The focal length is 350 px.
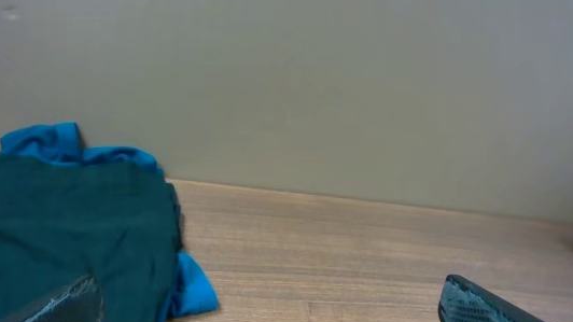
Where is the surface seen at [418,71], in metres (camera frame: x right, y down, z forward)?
(0.214, -0.145, 0.578)

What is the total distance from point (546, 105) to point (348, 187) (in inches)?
14.52

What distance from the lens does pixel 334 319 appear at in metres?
0.373

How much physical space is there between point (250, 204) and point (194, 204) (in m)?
0.093

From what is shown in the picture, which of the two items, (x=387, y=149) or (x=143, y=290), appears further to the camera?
(x=387, y=149)

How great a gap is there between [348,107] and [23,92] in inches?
20.91

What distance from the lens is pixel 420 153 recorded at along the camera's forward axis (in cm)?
64.1

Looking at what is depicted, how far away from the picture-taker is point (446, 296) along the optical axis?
0.308 feet

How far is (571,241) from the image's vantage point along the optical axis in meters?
0.655

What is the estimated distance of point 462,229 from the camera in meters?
0.622

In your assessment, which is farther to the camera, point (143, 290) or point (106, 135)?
point (106, 135)

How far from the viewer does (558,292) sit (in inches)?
19.33

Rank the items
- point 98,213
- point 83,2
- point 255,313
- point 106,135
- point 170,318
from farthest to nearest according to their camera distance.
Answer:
point 106,135 → point 83,2 → point 98,213 → point 255,313 → point 170,318

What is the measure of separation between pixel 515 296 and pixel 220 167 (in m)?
0.482

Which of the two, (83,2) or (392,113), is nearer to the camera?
(83,2)

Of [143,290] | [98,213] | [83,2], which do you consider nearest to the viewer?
[143,290]

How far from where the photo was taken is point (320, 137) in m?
0.614

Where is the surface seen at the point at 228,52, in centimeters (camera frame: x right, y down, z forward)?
(-9.0, -16.9, 54.5)

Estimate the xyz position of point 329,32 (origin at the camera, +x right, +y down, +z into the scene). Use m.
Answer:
(0.065, -0.197, 0.544)

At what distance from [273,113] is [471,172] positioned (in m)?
0.391

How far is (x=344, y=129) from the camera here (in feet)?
2.006

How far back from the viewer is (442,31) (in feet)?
1.819

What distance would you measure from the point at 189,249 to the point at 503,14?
0.580 meters
